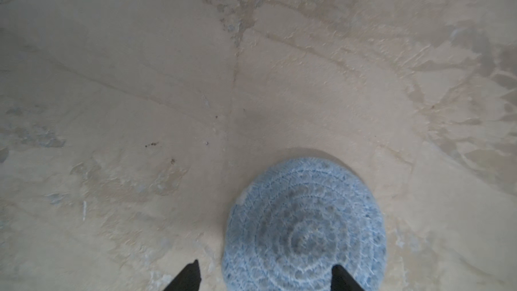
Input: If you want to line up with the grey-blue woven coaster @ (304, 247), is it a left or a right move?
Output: right
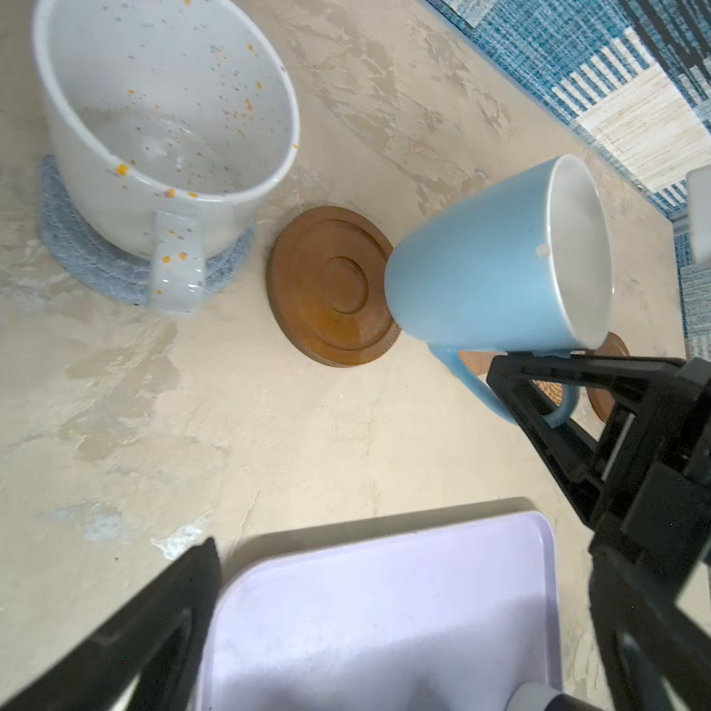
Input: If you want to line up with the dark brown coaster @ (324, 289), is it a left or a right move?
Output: left
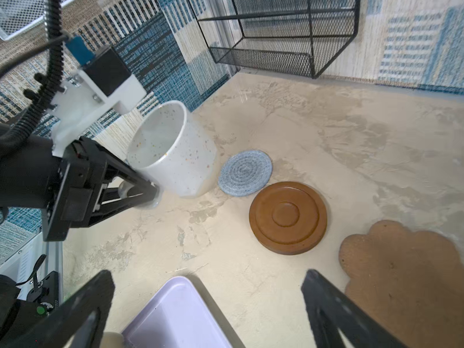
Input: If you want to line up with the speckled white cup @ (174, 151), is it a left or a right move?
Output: left
